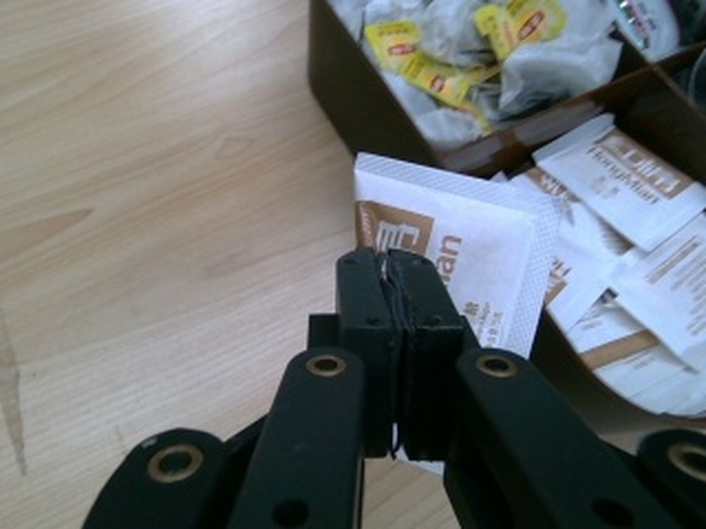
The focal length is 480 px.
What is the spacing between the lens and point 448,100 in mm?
218

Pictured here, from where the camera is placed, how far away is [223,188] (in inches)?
9.09

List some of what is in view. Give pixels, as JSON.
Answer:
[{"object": "white packet", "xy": [457, 258]}]

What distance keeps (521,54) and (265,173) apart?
12.8 centimetres

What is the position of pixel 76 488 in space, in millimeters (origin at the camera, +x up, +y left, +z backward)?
(-85, 105, -177)

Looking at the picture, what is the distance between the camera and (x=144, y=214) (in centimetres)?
22.1

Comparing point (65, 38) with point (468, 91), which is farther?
point (65, 38)

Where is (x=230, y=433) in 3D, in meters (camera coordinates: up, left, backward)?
(-0.068, 0.049, -0.190)

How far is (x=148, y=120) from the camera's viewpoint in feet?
0.792

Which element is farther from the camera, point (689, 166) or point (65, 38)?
point (65, 38)

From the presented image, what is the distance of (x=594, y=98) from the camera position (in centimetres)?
21.4

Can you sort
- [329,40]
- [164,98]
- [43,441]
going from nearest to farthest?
[43,441], [329,40], [164,98]

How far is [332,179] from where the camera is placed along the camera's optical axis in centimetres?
23.9

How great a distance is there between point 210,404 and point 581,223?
6.87 inches

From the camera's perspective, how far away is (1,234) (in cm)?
21.1

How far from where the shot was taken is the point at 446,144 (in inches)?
7.66

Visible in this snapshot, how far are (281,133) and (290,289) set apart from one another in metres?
0.086

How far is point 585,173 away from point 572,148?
0.016 m
